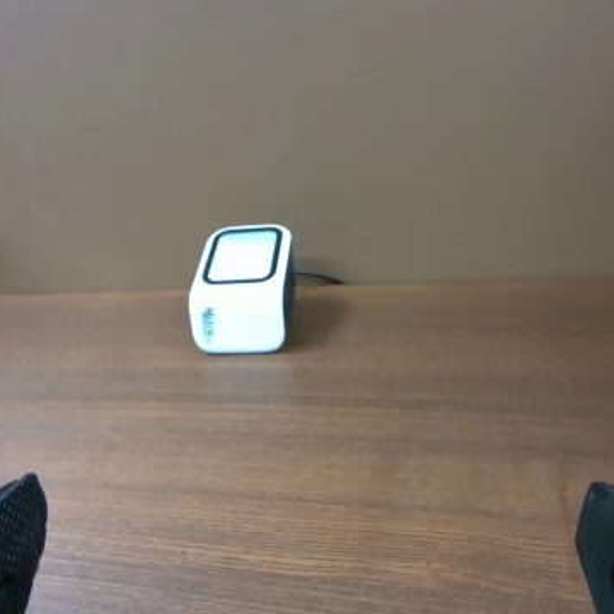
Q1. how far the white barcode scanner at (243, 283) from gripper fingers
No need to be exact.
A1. 0.43m.

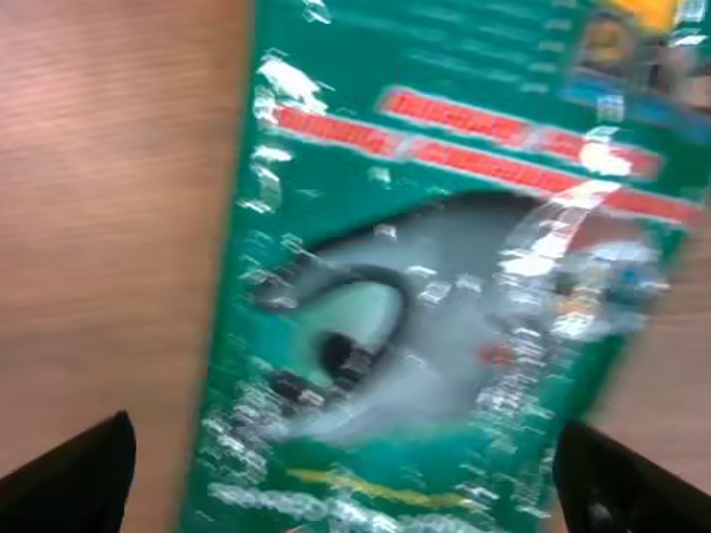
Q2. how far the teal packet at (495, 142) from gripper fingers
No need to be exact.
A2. 0.09m.

